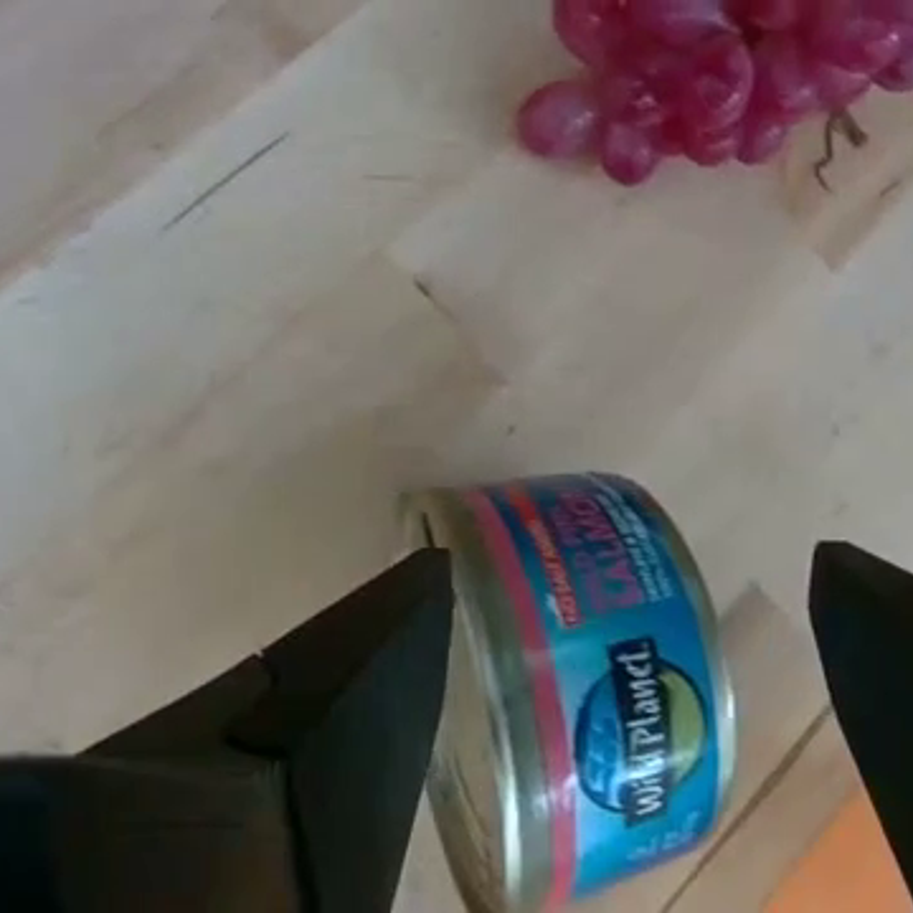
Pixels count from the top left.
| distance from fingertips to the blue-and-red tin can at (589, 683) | 2.9 centimetres |
